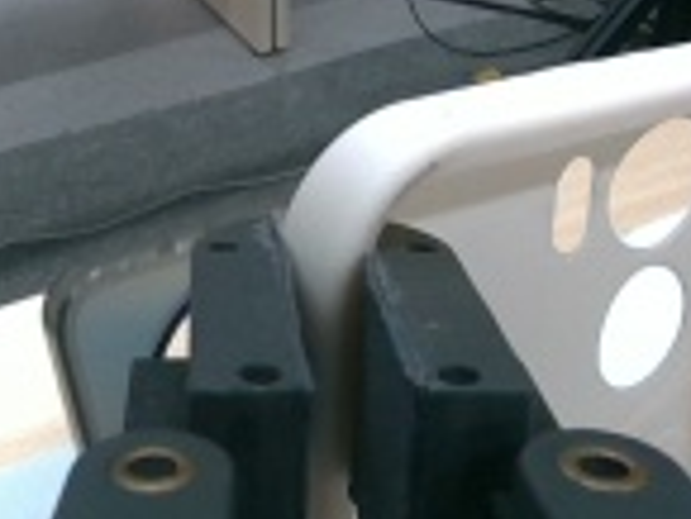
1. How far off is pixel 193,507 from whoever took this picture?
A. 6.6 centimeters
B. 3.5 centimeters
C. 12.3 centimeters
A. 6.6 centimeters
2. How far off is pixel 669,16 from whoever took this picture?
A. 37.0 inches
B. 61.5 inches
B. 61.5 inches
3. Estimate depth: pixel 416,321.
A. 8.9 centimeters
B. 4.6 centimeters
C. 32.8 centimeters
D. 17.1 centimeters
A. 8.9 centimeters
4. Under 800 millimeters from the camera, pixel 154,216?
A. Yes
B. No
B. No
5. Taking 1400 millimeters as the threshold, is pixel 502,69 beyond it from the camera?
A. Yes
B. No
A. Yes
